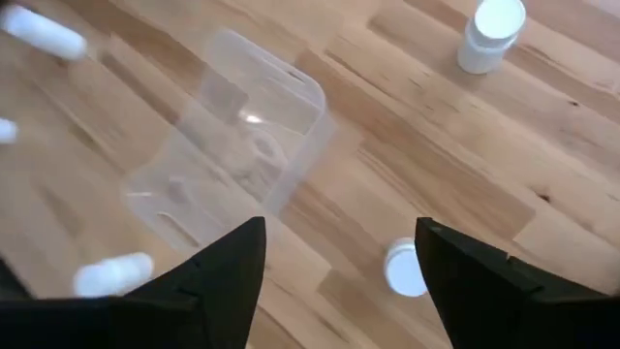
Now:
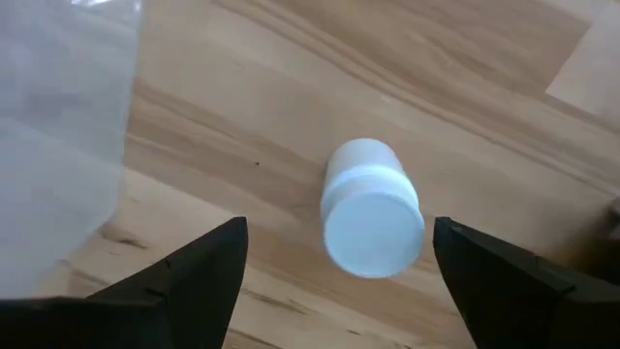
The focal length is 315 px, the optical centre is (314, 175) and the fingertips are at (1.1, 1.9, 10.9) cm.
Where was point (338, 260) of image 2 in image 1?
[397, 289]
